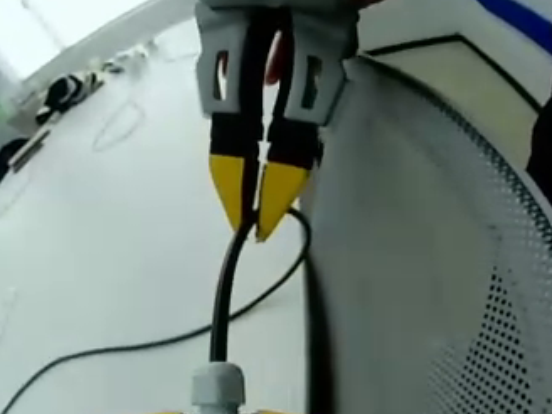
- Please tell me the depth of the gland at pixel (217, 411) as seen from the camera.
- Roughly 10.2 cm.
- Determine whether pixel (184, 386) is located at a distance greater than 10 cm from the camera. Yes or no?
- Yes.
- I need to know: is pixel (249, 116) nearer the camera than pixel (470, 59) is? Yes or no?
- Yes.
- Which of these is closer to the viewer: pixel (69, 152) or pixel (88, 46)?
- Pixel (69, 152).
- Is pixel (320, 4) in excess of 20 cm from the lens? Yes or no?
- No.
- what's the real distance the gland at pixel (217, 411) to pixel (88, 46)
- Roughly 261.9 cm.
